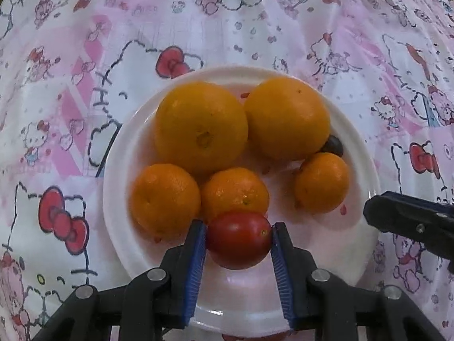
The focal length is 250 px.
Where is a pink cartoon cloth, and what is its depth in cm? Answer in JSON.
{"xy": [132, 2], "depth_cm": 21.3}
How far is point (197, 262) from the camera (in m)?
0.094
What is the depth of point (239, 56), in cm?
21.3
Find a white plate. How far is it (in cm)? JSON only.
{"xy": [239, 304], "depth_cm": 13.6}
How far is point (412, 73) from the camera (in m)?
0.230
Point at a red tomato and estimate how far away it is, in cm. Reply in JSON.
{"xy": [239, 237], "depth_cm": 10.9}
